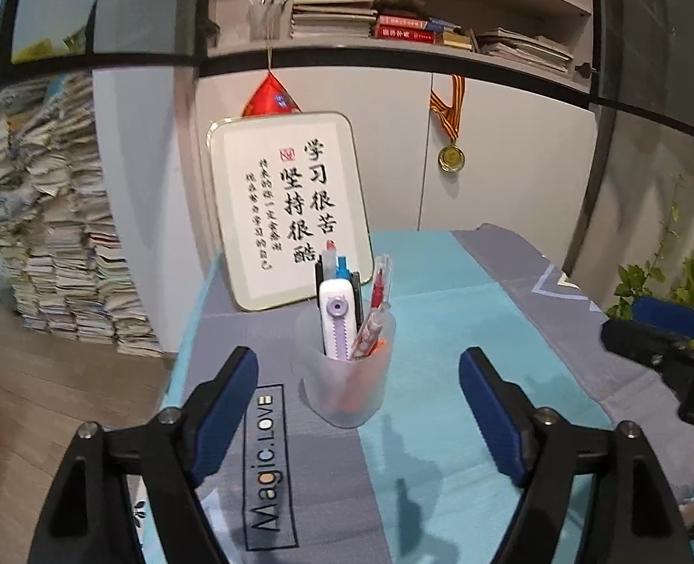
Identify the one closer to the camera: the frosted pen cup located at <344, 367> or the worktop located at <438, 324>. The frosted pen cup
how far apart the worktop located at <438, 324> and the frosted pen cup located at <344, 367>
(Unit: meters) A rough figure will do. 0.20 m
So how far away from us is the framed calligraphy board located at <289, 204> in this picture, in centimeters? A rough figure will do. 38 cm
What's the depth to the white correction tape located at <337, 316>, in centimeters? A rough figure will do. 22 cm
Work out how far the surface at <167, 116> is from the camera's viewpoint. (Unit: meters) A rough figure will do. 0.51 m
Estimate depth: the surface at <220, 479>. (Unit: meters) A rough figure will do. 0.21 m
